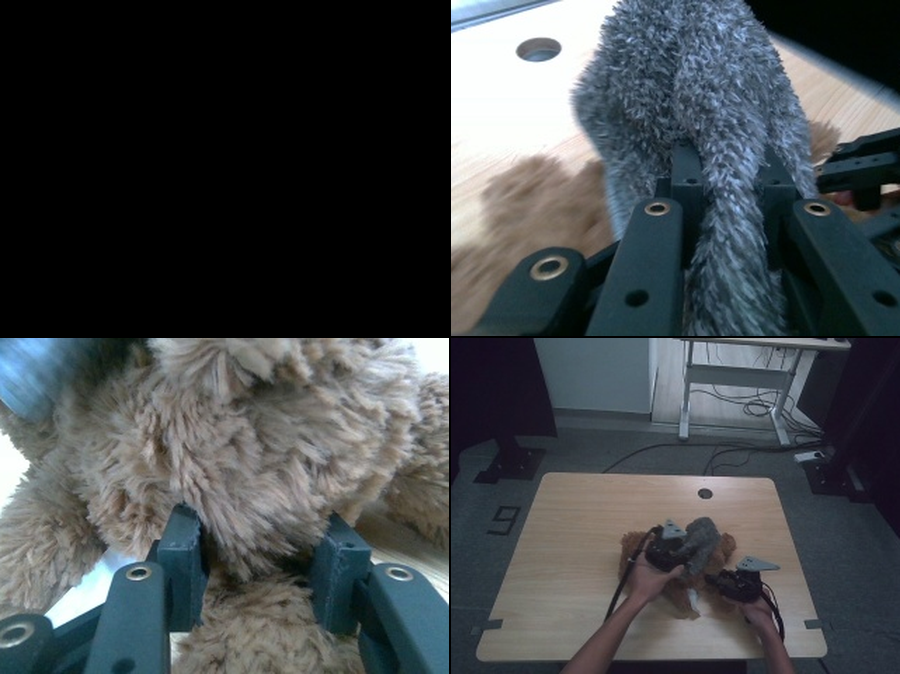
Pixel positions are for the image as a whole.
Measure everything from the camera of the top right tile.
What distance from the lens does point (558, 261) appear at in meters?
0.064

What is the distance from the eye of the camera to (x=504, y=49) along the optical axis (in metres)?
0.367

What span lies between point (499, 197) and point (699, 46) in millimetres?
219

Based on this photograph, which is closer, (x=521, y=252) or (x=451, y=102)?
(x=521, y=252)

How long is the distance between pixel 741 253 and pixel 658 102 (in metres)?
0.065

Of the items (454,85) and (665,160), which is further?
(454,85)

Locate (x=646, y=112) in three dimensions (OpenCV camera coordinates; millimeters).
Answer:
(-11, -21, 118)

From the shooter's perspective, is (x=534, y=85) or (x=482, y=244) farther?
(x=534, y=85)

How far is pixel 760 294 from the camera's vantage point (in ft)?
0.236

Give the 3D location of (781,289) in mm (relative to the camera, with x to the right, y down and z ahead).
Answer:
(27, 31, 75)

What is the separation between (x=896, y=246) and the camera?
14.7 cm

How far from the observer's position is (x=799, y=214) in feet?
0.235

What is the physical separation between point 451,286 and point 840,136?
14.08 inches

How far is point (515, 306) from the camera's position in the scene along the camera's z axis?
0.175 feet

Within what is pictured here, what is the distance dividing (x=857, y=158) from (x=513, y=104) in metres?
0.311

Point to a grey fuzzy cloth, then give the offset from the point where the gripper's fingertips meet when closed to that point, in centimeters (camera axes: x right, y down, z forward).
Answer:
[698, 90], offset (-0.6, -2.1, -0.7)

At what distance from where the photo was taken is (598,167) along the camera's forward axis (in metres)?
0.274

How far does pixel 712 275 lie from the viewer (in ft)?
0.248
